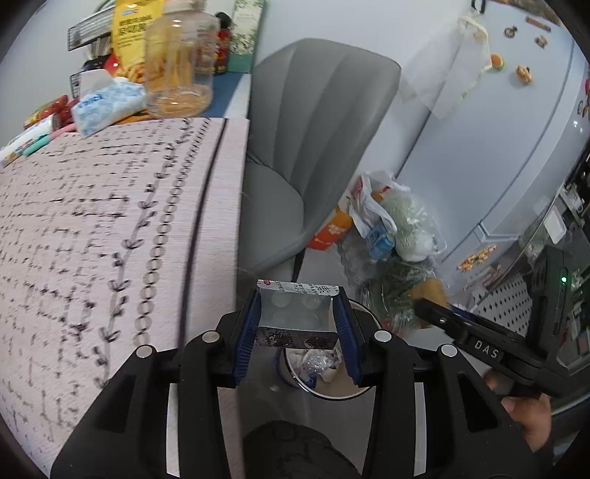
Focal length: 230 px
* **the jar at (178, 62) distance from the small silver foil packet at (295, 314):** 14.4 inches
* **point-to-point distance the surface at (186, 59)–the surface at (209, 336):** 14.4 inches
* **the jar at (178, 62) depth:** 9.0 inches
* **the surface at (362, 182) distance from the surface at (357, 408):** 37.4 inches
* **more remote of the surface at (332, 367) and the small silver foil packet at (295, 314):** The surface at (332, 367)
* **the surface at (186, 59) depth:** 9.1 inches
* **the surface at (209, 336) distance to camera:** 3.0 inches
